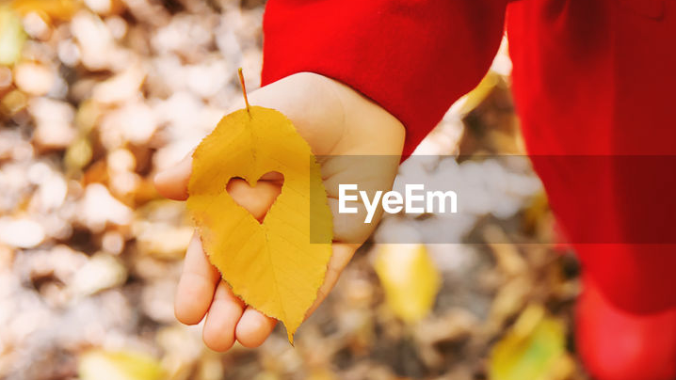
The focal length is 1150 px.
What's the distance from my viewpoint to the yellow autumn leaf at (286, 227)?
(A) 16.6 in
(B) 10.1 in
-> A
